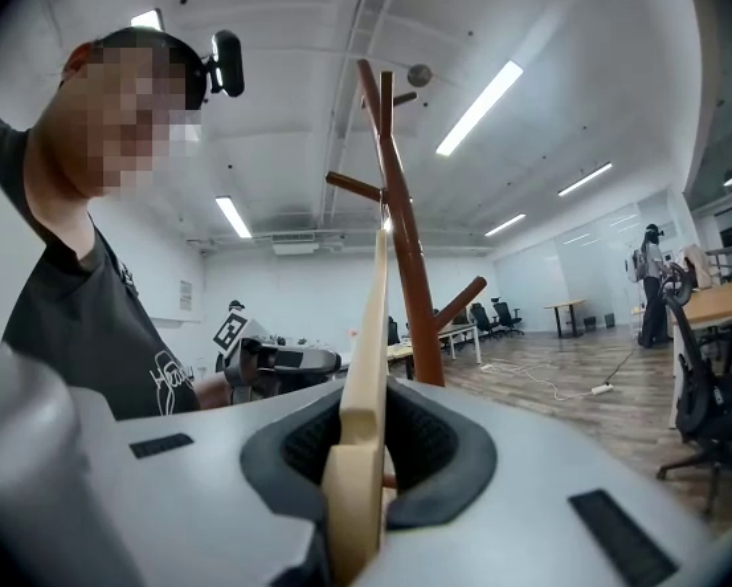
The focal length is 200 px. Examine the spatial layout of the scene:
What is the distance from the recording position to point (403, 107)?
1.876 meters

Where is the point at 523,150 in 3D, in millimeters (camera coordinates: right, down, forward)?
(2932, -2631, 2544)

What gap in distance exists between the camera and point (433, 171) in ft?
10.347

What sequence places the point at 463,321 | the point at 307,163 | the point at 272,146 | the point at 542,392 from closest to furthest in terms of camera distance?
the point at 542,392 < the point at 272,146 < the point at 307,163 < the point at 463,321

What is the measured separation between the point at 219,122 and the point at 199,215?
2083mm

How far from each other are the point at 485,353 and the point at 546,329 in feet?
6.173

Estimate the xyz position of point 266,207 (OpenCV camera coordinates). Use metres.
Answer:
(-1.866, -1.568, 3.319)

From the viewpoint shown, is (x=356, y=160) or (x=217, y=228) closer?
(x=356, y=160)

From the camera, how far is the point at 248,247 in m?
4.150

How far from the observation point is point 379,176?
3150 millimetres

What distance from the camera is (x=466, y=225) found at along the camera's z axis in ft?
16.469

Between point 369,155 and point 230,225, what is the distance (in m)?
3.109

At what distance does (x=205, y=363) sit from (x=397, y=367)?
4.101 metres

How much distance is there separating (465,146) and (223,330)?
383.1cm

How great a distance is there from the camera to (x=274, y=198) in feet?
10.228

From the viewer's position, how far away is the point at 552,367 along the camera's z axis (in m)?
2.047

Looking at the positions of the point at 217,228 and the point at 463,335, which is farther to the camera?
the point at 463,335

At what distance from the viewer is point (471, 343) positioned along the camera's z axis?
485.1 cm

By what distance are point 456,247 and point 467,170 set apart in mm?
2118

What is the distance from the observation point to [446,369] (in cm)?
336.1

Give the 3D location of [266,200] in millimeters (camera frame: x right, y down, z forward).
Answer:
(-1777, -1607, 3128)

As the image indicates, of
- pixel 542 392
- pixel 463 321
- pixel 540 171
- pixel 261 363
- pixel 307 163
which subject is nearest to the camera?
pixel 261 363

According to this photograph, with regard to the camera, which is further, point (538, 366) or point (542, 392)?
point (538, 366)
